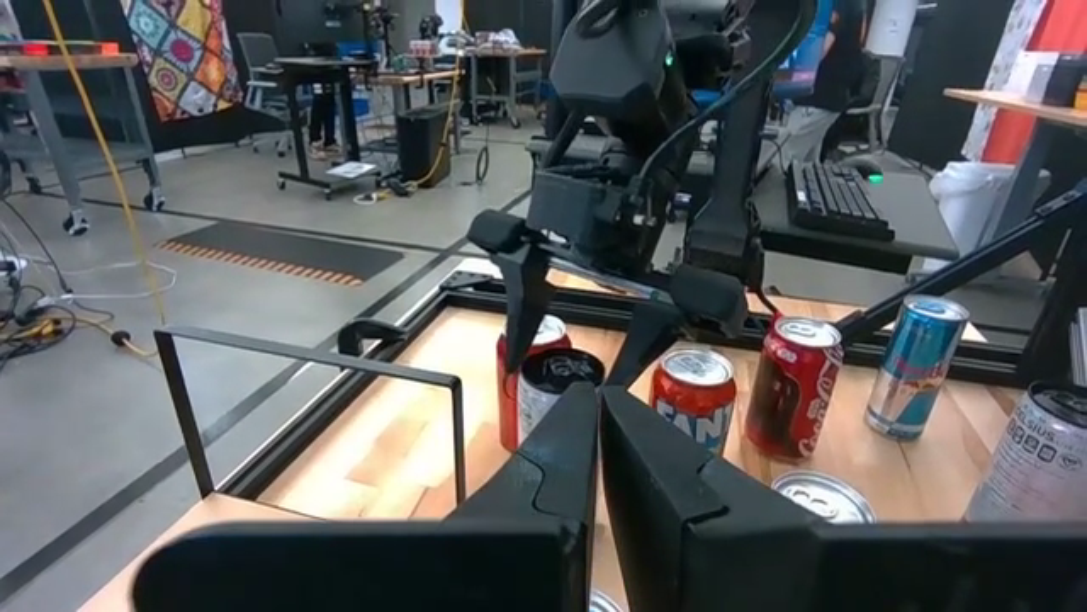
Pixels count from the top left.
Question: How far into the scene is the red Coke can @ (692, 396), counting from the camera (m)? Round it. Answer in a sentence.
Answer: Looking through the camera, the red Coke can @ (692, 396) is about 0.40 m away.

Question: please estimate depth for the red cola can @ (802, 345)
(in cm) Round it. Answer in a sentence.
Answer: The red cola can @ (802, 345) appears at a camera distance of 46 cm.

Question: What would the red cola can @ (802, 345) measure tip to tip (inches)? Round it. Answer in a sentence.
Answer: The longest side of the red cola can @ (802, 345) is approximately 5 in.

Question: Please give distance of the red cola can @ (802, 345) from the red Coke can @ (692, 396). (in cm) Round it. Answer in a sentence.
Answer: A straight line from the red cola can @ (802, 345) to the red Coke can @ (692, 396) would be 13 cm long.

